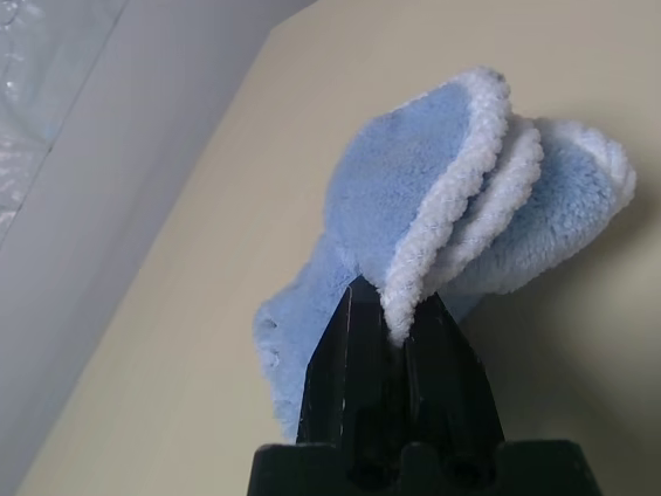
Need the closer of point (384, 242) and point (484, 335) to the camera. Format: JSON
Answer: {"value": "point (384, 242)"}
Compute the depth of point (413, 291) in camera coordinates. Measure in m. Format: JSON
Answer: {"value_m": 0.101}
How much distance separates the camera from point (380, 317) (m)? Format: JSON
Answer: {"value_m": 0.101}
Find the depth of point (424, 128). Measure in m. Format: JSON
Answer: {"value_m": 0.129}
